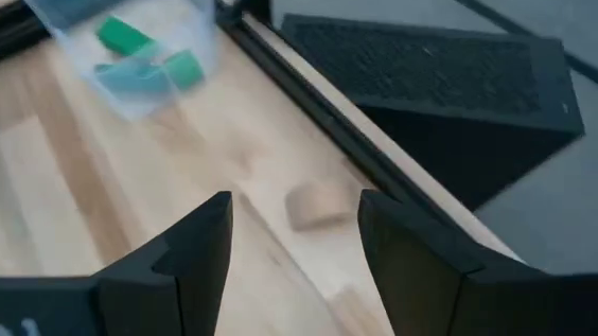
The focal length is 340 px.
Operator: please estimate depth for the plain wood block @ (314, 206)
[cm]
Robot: 29.2 cm.
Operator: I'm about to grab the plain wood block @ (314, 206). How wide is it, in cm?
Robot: 5.5 cm.
